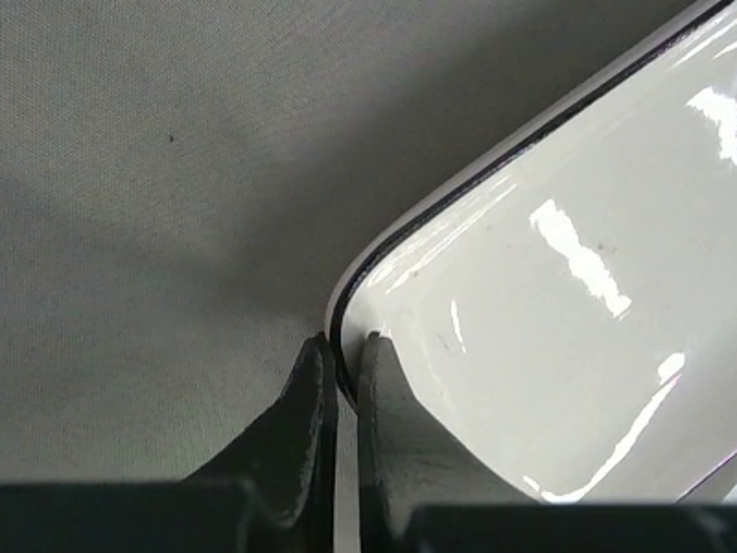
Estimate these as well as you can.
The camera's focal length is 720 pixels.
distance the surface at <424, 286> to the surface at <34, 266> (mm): 80
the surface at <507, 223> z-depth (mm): 166
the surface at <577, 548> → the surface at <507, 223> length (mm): 136
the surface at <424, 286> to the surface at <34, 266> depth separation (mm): 32
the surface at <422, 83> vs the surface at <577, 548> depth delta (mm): 117
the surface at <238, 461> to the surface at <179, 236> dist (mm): 68
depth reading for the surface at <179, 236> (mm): 142
